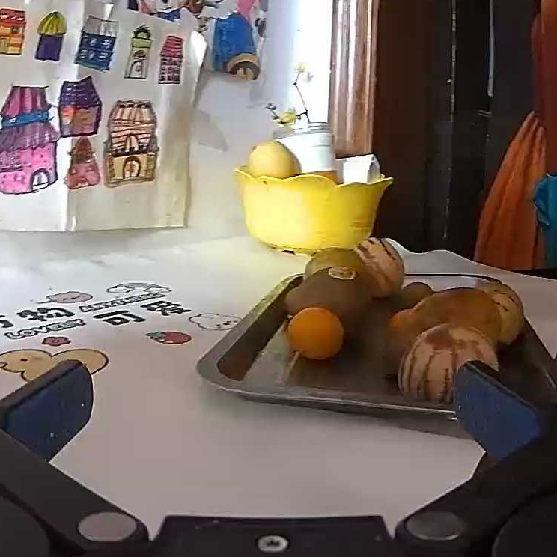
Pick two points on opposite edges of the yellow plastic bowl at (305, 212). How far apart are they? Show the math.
Actual span ~ 17.0 cm
Opposite edges: (243, 208), (374, 217)
Span in pixels = sqrt((374 - 243)**2 + (217 - 208)**2) = 131 px
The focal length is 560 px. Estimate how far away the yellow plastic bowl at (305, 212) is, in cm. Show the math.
Depth = focal length * actual span / span in pixels = 560 * 17.0 / 131 = 72.7 cm
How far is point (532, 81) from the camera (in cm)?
108.8
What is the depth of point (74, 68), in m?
0.568
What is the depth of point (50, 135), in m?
0.560
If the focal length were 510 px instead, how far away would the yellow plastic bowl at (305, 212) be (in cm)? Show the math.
Depth = focal length * actual span / span in pixels = 510 * 17.0 / 131 = 66.2 cm
